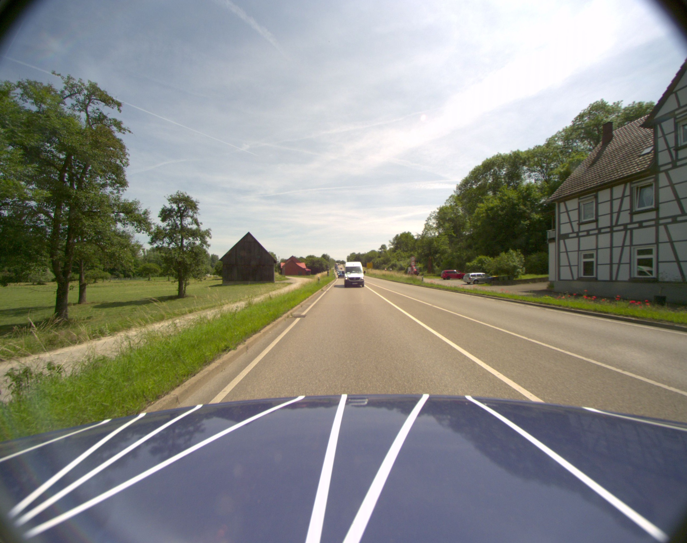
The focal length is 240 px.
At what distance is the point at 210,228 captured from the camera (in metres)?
28.3

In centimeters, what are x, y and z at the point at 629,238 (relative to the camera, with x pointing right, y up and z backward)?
(1891, 237, -1605)

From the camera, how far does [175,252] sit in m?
24.2

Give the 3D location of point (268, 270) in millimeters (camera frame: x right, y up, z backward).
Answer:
(-16269, 769, -51191)

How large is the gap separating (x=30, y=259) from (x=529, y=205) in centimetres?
5682

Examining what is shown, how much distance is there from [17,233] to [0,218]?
952 millimetres

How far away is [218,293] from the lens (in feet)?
106

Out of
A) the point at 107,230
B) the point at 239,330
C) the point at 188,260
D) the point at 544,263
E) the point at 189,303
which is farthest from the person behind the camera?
the point at 544,263

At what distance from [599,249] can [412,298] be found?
15132 mm

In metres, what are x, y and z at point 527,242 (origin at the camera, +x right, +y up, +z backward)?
(30.67, 5.29, -40.52)

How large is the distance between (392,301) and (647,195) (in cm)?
1786

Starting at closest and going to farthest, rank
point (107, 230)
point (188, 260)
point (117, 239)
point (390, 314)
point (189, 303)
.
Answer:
point (390, 314), point (107, 230), point (117, 239), point (189, 303), point (188, 260)

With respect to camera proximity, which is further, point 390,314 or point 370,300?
point 370,300

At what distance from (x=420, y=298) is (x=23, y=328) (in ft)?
81.0

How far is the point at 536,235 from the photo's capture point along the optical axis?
1572 inches

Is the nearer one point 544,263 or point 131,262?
point 131,262

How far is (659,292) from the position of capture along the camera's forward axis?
13604 mm

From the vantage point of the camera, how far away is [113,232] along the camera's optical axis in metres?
17.0

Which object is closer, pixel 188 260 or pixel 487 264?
pixel 188 260

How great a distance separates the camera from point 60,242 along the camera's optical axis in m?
15.3

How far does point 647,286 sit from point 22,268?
3735 centimetres

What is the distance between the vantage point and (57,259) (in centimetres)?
1310

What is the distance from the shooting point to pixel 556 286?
68.1 ft
